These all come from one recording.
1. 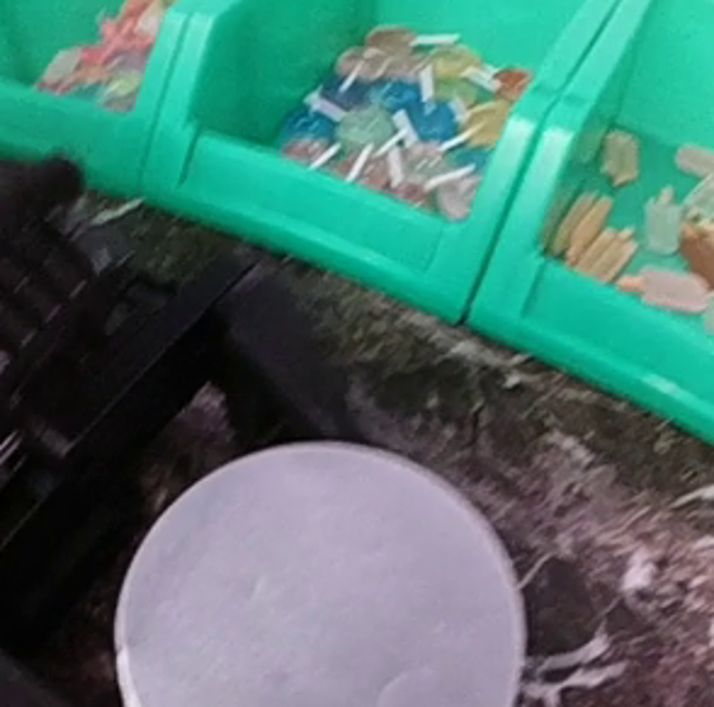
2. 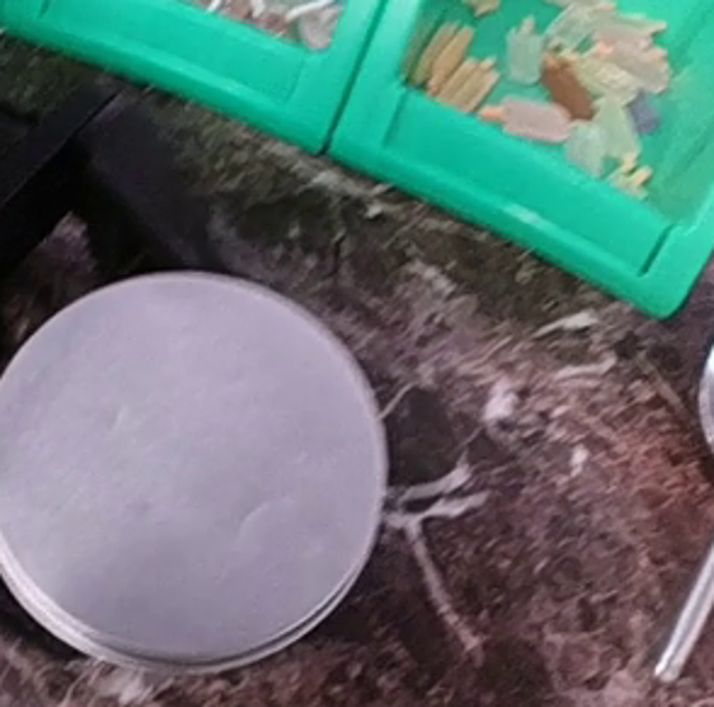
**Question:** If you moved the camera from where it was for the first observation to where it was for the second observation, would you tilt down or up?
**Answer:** down

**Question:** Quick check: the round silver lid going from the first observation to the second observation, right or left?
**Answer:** left

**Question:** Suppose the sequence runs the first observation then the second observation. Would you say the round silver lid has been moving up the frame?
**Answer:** yes

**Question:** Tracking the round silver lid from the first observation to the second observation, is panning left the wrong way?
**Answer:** no

